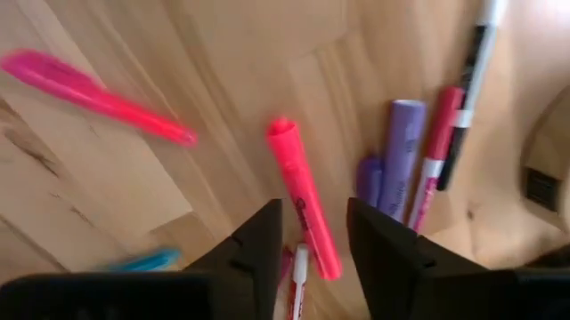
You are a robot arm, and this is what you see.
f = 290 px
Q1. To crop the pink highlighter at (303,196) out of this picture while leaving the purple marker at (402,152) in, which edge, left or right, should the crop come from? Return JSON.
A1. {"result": "left"}

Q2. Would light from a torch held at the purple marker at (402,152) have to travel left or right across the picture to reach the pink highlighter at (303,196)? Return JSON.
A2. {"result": "left"}

